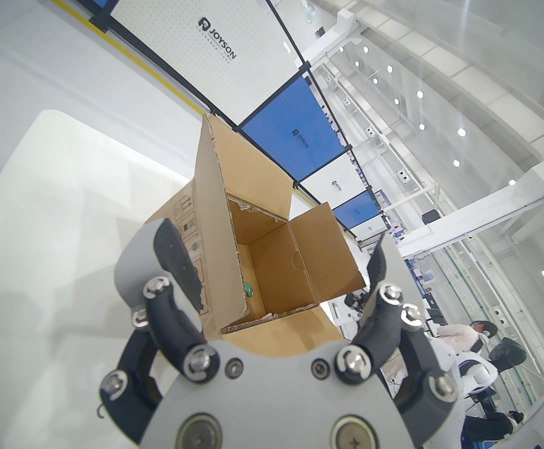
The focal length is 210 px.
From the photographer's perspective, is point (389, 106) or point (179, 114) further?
point (389, 106)

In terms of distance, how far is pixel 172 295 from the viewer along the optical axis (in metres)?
0.080

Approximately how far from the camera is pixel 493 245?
15.719ft

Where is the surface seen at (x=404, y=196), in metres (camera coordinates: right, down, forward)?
(3.859, -0.828, 5.821)

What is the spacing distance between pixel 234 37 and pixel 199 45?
31.7 centimetres

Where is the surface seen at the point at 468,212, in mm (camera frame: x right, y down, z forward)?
(4380, -258, 4246)

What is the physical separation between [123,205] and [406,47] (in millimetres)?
6649

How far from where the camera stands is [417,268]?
5531 millimetres

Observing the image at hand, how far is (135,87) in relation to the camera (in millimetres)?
1541

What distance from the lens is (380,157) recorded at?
593.5 centimetres

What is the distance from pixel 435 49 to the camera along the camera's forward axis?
4.046 m

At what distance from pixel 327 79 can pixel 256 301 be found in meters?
7.101

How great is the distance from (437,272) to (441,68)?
5.177 m

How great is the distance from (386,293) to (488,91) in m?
5.920

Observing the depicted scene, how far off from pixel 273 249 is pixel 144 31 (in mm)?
2325

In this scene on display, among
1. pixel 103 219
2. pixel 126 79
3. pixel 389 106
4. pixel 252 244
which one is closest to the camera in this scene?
pixel 103 219

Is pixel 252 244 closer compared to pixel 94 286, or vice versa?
pixel 94 286

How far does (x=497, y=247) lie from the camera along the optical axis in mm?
4728

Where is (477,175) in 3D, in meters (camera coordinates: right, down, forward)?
(5.206, -1.255, 4.751)

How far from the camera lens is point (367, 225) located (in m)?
4.930

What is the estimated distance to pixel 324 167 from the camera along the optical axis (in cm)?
331.8

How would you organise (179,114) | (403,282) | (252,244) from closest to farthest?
(403,282), (252,244), (179,114)

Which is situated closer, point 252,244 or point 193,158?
point 252,244
